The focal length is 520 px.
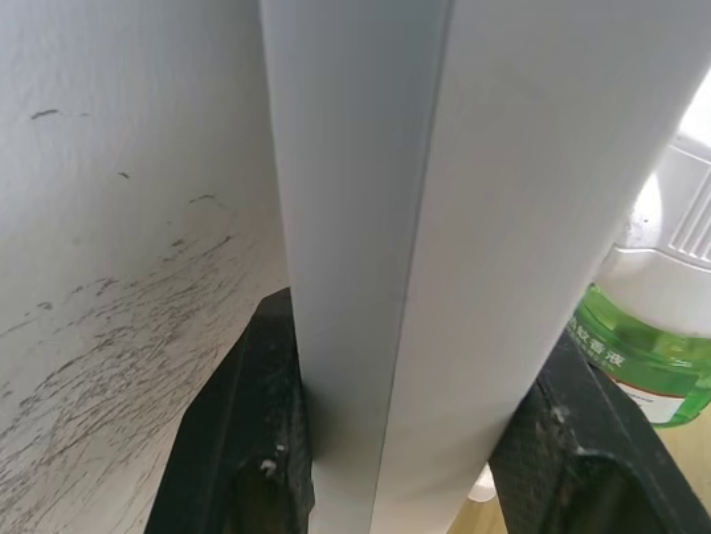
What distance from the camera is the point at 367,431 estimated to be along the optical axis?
6.7 cm

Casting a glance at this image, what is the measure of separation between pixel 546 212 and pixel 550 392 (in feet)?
0.08

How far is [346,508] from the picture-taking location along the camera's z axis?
0.282 ft

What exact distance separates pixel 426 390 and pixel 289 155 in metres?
0.03

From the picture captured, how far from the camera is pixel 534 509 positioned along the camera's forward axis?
6.5 cm

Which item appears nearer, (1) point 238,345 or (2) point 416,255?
(2) point 416,255

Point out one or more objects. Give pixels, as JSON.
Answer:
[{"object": "green liquid bottle", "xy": [637, 367]}]

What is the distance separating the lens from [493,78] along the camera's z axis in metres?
0.04

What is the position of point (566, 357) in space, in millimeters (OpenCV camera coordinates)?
(26, 11, 67)

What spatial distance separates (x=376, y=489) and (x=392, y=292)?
1.58 inches

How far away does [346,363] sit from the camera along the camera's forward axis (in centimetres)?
6.0

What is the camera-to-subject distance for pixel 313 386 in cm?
6.6

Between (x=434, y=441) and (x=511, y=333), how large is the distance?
0.069 ft

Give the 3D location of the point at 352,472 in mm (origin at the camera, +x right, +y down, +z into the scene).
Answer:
(0, 29, 76)

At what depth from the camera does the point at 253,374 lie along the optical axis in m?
0.07

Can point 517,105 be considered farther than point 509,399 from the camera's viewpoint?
No

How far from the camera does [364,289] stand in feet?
0.17

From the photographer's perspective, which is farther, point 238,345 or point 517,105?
point 238,345
